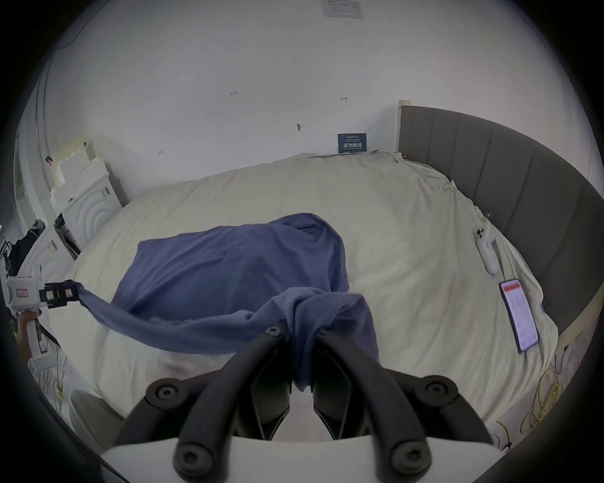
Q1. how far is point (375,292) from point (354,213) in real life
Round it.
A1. I'd say 9 inches.

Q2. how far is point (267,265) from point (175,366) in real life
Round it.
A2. I'd say 10 inches.

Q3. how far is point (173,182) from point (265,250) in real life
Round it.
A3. I'd say 48 inches.

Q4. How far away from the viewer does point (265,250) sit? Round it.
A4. Roughly 14 inches.

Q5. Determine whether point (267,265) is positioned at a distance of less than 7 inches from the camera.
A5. no

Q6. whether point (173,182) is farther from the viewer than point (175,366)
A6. yes

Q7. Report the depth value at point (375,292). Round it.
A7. Close to 11 inches.

